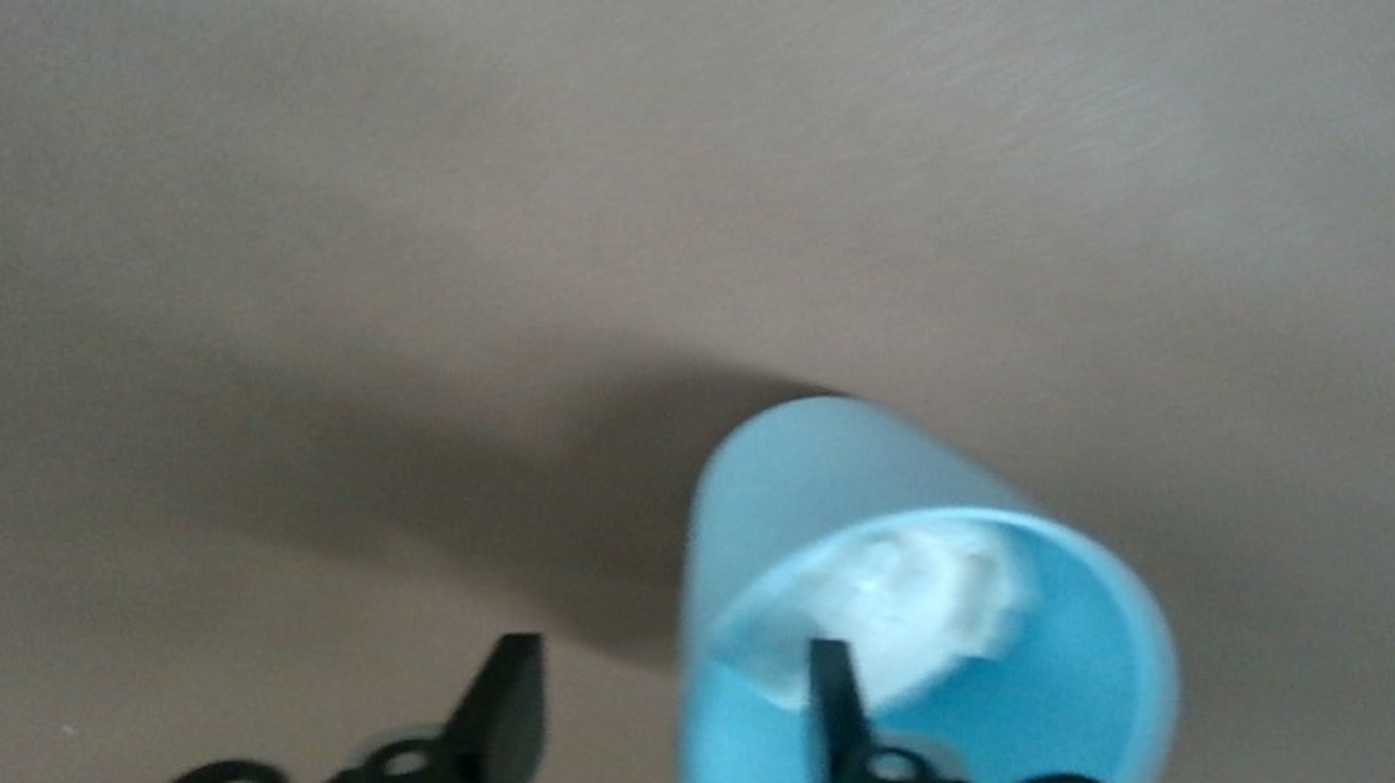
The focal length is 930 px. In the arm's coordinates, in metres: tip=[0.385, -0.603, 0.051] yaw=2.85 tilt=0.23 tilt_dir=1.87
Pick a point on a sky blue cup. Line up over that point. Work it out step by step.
Sky blue cup: pixel (822, 474)
Going straight down, the gripper lands at: (673, 720)
Gap right in the image ≈ 0.028 m
Gap up in the image ≈ 0.042 m
Image right, in the arm's axes = (cos(yaw), sin(yaw)) = (cos(2.85), sin(2.85)) = (-0.958, 0.287)
Image up, in the arm's axes = (-sin(yaw), cos(yaw)) = (-0.287, -0.958)
Move = gap right × image right + gap up × image up = 0.028 × (-0.958, 0.287) + 0.042 × (-0.287, -0.958) = (-0.039, -0.032) m
Goal = tip + move = (0.385, -0.603) + (-0.039, -0.032) = (0.346, -0.635) m
Distance to move = √((-0.039)² + (-0.032)²) = 0.050 m
Lined up already (within 0.02 m)? 0.050 ≥ 0.02, so no
